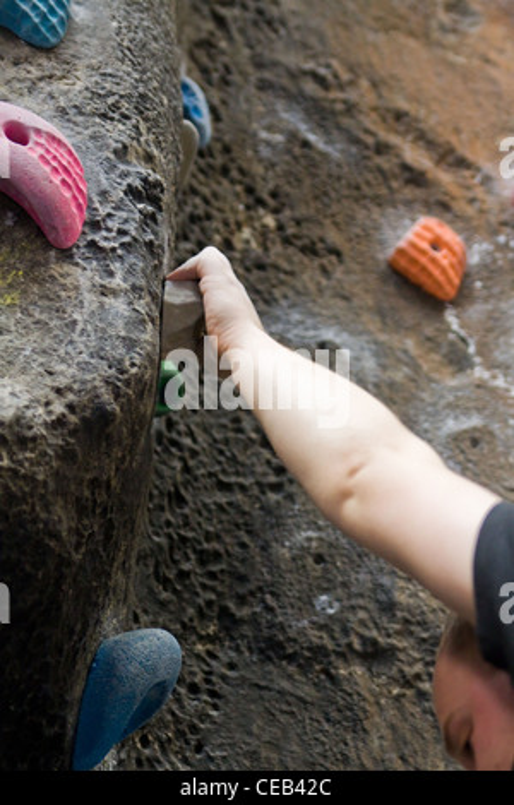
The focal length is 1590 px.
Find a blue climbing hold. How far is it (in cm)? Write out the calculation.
Position in the image: (124, 691)
Endpoints: (74, 769), (163, 631)
Span in the image = sqrt((163 - 74)^2 + (769 - 631)^2) = 164 px
Actual span ≈ 16.3 cm
Distance from the camera = focal length * actual span / span in the image = 1590 * 16.3 / 164 = 158.0 cm
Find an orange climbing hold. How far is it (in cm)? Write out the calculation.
Position in the image: (432, 259)
Endpoints: (412, 228), (454, 297)
Span in the image = sqrt((454 - 412)^2 + (297 - 228)^2) = 81 px
Actual span ≈ 12.2 cm
Distance from the camera = focal length * actual span / span in the image = 1590 * 12.2 / 81 = 239.5 cm
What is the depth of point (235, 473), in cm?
206.3
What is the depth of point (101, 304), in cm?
153.7
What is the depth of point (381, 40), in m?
2.766
